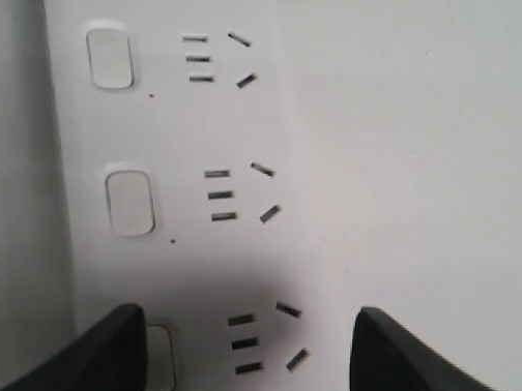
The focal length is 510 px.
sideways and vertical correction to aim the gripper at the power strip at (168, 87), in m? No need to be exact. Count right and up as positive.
(-0.02, 0.06)
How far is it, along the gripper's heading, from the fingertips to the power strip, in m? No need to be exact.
0.06
